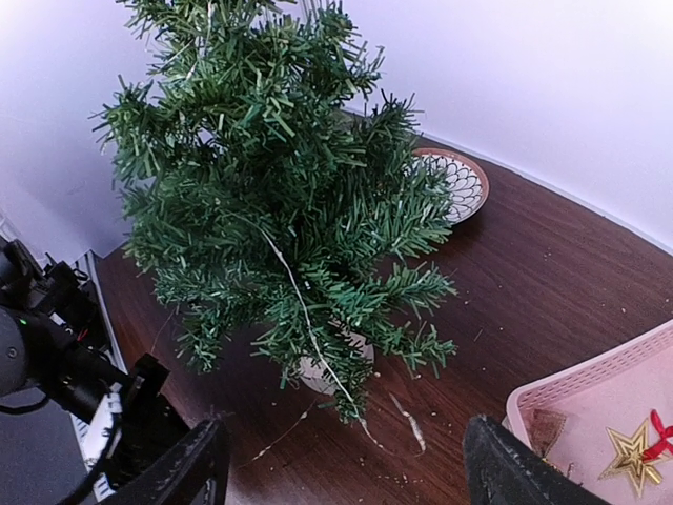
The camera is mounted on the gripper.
Prompt: What is the depth value of the surface at <249, 348>, in inches?
Response: around 17.5 in

Prompt: At what distance from the camera does the surface at <544, 235> appear, in inches?
Response: around 18.9 in

Prompt: What's the camera's distance to the surface at <451, 410>, in inches?
Response: around 13.5 in

Prompt: Compare the surface at <456, 354> with the surface at <513, 200>: which one is closer to the camera?
Response: the surface at <456, 354>

Prompt: The surface at <413, 342> and the surface at <434, 101>: which of them is farther from the lens?
Response: the surface at <434, 101>

Prompt: What is the Euclidean distance between the surface at <456, 354> and the surface at <413, 342>, in inches?
Response: around 8.3 in

